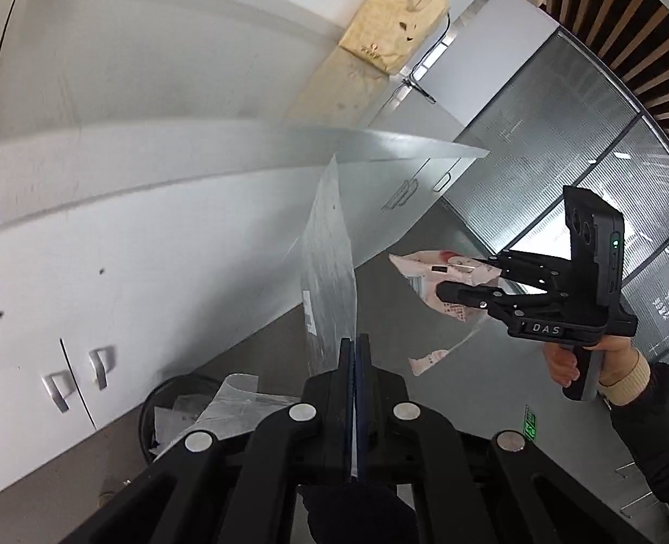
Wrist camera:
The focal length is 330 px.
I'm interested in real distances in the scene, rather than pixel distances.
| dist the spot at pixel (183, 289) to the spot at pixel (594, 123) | 323 cm. |
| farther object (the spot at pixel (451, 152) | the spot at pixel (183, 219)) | The spot at pixel (451, 152). |
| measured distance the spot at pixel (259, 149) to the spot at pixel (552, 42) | 323 cm. |
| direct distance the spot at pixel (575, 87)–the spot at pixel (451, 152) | 254 cm. |
